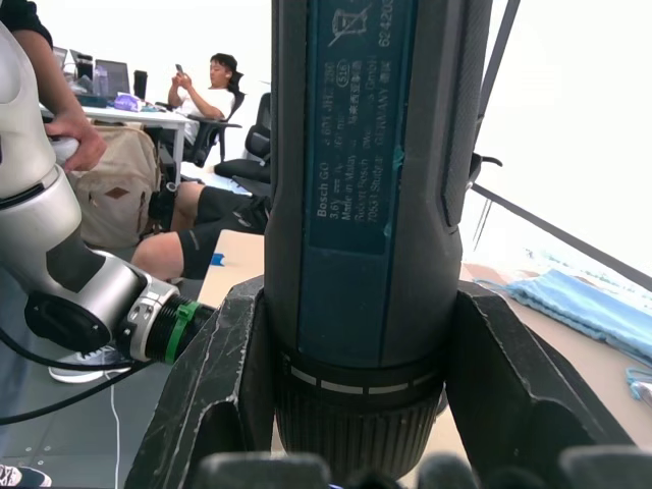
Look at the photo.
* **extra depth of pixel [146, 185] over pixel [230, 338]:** 111.2 cm
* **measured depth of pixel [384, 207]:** 6.3 cm
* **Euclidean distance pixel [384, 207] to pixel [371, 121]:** 1.3 cm
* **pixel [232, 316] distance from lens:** 7.3 cm
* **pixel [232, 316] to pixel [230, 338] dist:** 0.7 cm
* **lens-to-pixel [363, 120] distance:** 6.1 cm
